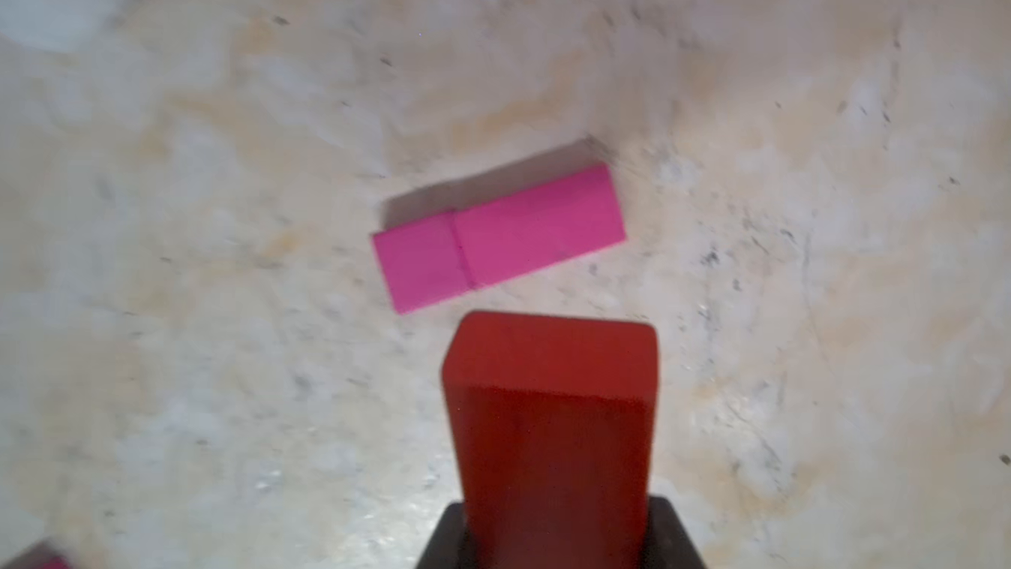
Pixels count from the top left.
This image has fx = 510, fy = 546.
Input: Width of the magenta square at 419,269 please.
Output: Approximately 31 mm
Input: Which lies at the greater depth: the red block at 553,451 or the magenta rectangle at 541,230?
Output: The magenta rectangle
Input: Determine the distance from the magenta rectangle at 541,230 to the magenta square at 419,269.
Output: Approximately 48 mm
